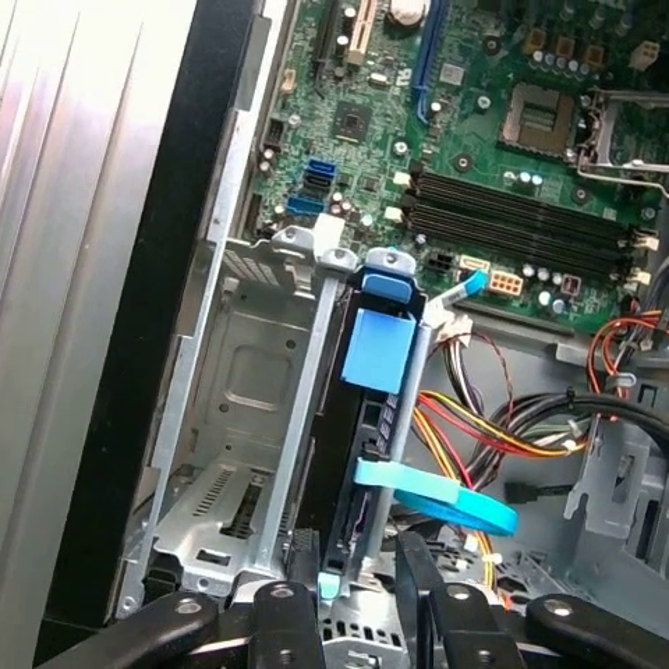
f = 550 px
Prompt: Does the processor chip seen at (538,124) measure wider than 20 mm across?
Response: Yes

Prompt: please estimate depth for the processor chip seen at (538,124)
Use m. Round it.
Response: 0.33 m

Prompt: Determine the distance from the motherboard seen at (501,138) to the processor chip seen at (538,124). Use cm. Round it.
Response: 3 cm

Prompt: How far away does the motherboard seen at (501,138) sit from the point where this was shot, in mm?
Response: 331 mm

